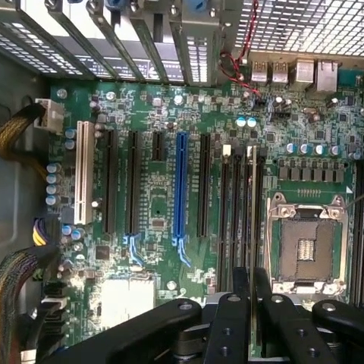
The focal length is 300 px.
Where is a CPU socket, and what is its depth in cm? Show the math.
Position in the image: (306, 246)
Endpoints: (304, 292), (307, 204)
Span in the image = sqrt((307 - 304)^2 + (292 - 204)^2) = 88 px
Physical span: about 8.0 cm
Depth = focal length * physical span / span in the image = 300 * 8.0 / 88 = 27.3 cm
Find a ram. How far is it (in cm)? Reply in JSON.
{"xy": [252, 206], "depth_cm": 26.6}
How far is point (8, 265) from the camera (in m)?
0.181
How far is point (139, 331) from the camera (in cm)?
8.4
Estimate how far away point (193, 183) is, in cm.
26.6
